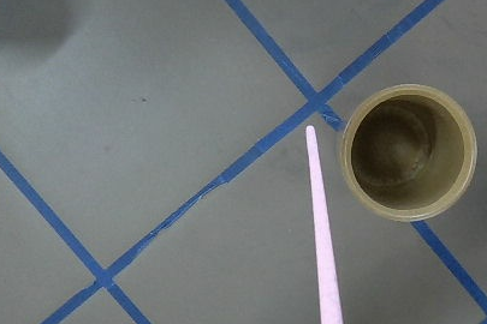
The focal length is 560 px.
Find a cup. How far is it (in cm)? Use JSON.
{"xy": [408, 143], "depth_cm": 45.9}
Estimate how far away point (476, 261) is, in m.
0.472
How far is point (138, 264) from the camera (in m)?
0.485
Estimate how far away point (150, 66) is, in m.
0.464
